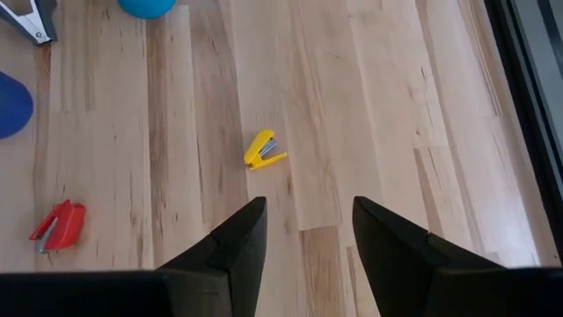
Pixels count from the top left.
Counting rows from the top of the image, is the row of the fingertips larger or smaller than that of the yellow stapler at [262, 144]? larger
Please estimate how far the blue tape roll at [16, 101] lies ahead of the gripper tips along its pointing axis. 15.3 cm
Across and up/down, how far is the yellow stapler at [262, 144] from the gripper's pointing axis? left by 3.4 cm, down by 2.6 cm
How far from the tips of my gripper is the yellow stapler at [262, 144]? 16.5 cm
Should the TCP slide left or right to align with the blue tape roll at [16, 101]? left
